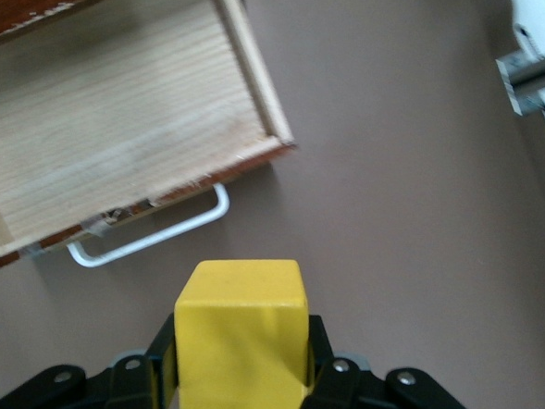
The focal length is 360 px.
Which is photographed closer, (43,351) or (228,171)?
(228,171)

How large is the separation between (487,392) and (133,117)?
618 millimetres

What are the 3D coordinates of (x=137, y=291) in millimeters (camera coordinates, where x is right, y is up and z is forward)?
(-191, -123, 505)

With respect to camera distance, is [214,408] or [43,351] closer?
[214,408]

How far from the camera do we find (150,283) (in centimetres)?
50.5

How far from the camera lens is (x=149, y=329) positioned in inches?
20.02

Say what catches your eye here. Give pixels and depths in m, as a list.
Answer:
- white handle (150, 238): 0.361 m
- yellow block (241, 338): 0.142 m
- drawer (112, 130): 0.375 m

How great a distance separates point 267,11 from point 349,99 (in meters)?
0.164

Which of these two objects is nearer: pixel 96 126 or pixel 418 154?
pixel 96 126

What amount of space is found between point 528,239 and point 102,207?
1.892ft

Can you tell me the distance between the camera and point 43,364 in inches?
19.87

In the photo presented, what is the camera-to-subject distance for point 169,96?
0.375m

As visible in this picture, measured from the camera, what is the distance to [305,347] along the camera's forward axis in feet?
0.464

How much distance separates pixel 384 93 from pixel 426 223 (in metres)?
0.194

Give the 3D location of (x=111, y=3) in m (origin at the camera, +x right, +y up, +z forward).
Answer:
(-0.164, 0.205, 0.360)

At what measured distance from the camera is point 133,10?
1.189ft

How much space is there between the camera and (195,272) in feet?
0.557

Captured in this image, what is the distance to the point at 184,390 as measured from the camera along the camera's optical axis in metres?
0.146
